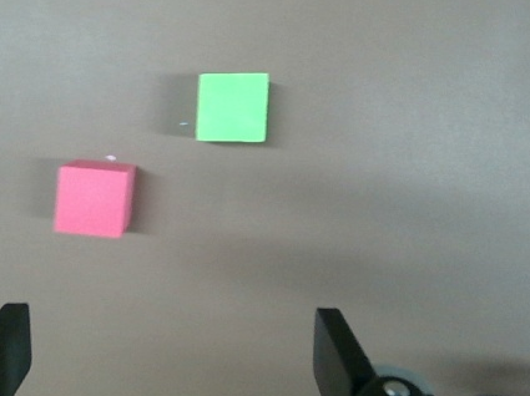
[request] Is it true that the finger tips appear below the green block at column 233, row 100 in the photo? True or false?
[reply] True.
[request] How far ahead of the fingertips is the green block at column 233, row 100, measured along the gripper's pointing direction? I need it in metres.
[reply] Estimated 0.268 metres.
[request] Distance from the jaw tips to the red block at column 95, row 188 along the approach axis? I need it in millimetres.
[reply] Roughly 268 millimetres.
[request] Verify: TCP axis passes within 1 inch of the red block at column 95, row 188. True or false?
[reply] False.
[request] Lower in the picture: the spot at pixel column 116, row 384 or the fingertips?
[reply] The spot at pixel column 116, row 384 is lower in the picture.
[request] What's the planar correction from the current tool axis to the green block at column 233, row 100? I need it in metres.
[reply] It's 0.036 metres right and 0.083 metres up in the gripper's frame.
